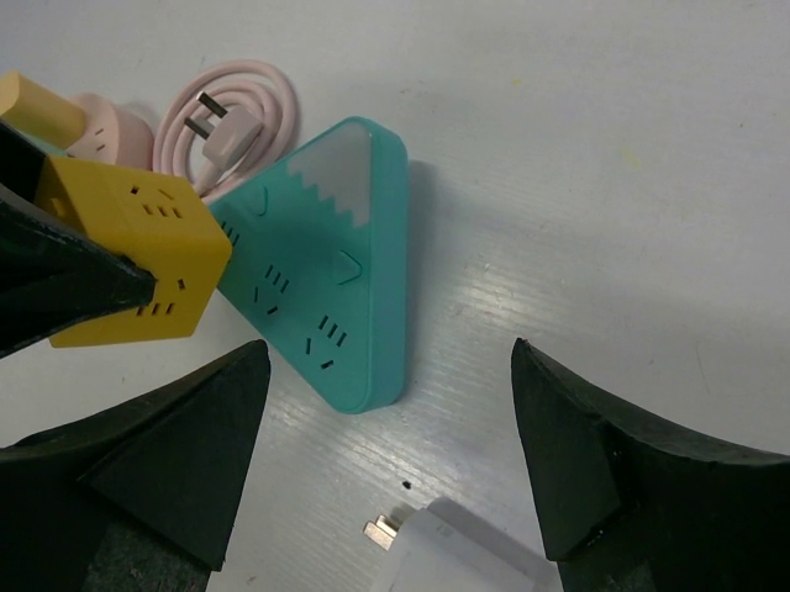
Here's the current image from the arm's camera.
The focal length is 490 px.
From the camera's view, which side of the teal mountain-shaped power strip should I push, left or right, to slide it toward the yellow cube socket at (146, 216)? right
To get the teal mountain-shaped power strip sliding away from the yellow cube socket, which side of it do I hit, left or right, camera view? left
